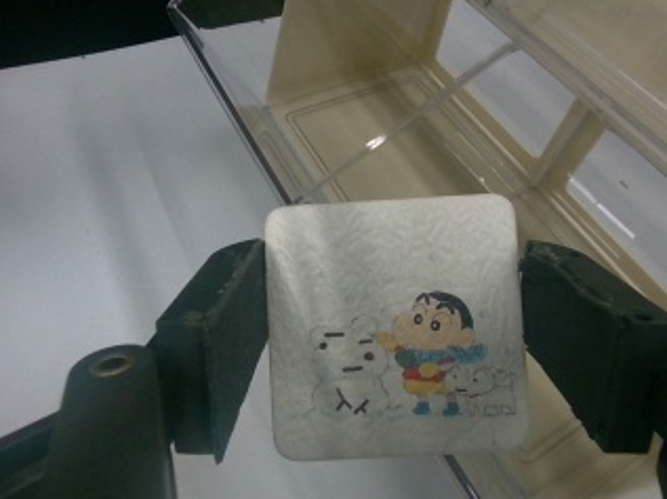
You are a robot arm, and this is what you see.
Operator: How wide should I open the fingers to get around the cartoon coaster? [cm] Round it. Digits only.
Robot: 5
